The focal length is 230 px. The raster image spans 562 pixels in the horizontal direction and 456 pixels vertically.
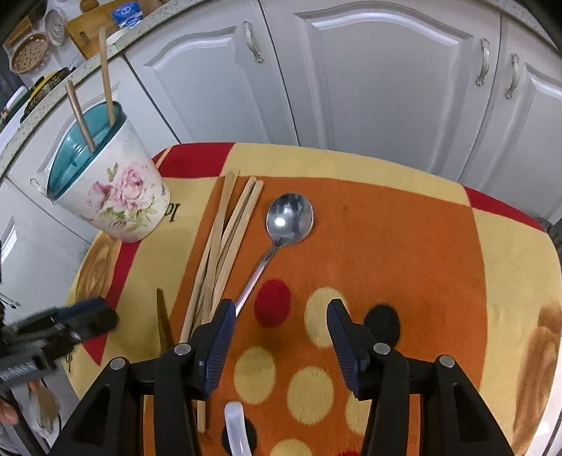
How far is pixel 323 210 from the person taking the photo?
0.190 m

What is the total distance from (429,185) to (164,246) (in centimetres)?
26.7

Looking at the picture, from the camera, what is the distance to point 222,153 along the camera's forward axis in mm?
271

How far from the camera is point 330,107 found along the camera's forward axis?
45.8 centimetres

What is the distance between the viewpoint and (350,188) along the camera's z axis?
196 mm

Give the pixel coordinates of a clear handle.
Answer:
[238,433]

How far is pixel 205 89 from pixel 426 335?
0.662 meters

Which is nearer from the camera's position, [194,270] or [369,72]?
[194,270]

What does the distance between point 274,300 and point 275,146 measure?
17.3 centimetres

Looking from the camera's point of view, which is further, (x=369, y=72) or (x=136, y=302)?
(x=369, y=72)

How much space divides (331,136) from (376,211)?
1.372ft

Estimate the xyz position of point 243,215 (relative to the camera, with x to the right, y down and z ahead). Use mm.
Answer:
(-33, -11, 197)

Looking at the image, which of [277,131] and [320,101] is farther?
[277,131]

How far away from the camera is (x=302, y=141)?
0.585m

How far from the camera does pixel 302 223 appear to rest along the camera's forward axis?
170mm

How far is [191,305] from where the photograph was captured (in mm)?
165

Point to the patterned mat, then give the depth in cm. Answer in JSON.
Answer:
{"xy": [423, 244], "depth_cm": 15.4}

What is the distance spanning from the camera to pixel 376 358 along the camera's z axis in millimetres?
68

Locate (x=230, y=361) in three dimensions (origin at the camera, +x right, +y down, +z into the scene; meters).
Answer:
(-0.036, 0.095, 0.141)
